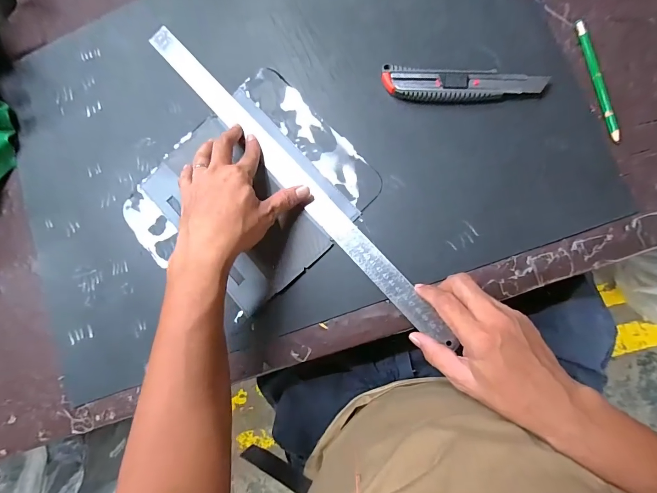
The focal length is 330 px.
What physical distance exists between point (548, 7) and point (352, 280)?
375 mm

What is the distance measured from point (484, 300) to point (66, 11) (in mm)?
659

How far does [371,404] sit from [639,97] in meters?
0.435

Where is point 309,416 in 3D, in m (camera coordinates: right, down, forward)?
(-0.025, 0.215, 0.424)

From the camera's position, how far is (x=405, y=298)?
0.359 meters

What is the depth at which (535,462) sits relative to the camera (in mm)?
255

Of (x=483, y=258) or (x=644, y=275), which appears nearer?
(x=483, y=258)

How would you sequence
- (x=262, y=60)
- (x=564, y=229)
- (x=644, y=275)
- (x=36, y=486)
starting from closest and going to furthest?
(x=564, y=229) < (x=262, y=60) < (x=36, y=486) < (x=644, y=275)

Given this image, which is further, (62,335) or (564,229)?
(62,335)

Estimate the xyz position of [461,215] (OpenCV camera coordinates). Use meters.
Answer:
(0.144, -0.034, 0.362)

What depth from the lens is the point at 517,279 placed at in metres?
0.350

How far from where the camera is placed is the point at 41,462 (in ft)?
2.540

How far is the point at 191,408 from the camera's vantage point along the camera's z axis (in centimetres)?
27.2

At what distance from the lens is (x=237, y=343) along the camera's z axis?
0.383 m

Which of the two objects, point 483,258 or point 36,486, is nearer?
point 483,258

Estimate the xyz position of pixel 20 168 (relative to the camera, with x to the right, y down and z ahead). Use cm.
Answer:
(-41.4, -10.5, 45.0)

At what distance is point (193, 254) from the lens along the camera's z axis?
28.9cm

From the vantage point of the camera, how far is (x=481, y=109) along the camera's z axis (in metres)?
0.366

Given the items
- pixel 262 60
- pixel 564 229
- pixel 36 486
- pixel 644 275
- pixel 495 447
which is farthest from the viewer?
pixel 644 275

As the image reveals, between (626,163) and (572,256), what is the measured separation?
0.109 m

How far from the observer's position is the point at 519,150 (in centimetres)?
36.0

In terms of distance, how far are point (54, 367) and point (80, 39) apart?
43.2cm

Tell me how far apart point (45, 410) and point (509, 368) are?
20.90 inches
